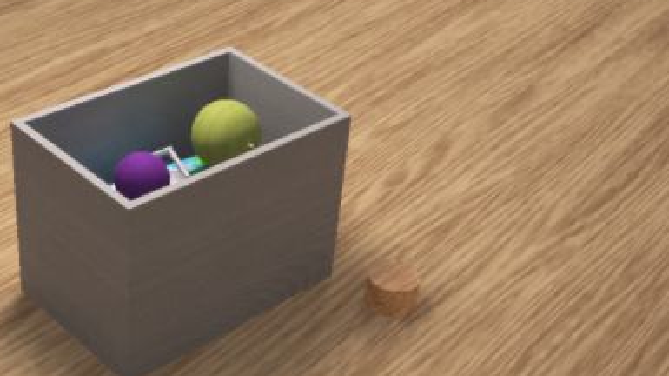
Operator: Compute the depth of the cylinder @ (x=391, y=288) in camera coordinates. Give it in metres. Roughly is fine.
Robot: ~1.3m
Operator: Compute the depth of pixel (x=63, y=340) in camera coordinates. Give it in metres. Roughly is fine.
Robot: ~1.2m
Operator: Compute the depth of pixel (x=2, y=208) in camera coordinates. Give it in metres. Roughly is fine.
Robot: ~1.4m
Operator: Compute the depth of pixel (x=633, y=345) in camera coordinates. Give it in metres. Roughly is fine.
Robot: ~1.3m
Operator: Compute the depth of pixel (x=226, y=230) in camera coordinates. Give it in metres. Roughly is fine.
Robot: ~1.2m
Operator: Compute the depth of pixel (x=99, y=310) in camera coordinates. Give it in metres. Roughly is fine.
Robot: ~1.2m
